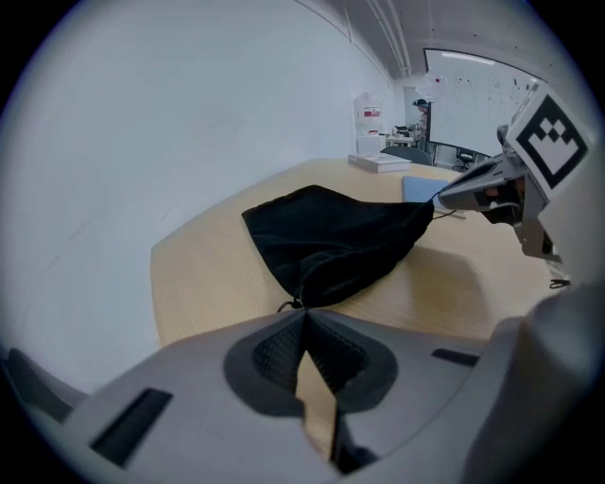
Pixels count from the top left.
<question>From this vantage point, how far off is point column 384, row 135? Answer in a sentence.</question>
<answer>Point column 384, row 135 has a depth from the camera of 1.277 m.</answer>
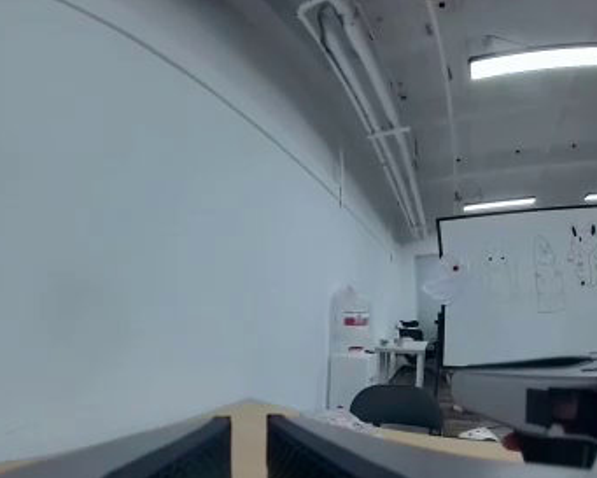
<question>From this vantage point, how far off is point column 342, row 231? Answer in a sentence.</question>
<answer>Point column 342, row 231 has a depth from the camera of 2.277 m.</answer>
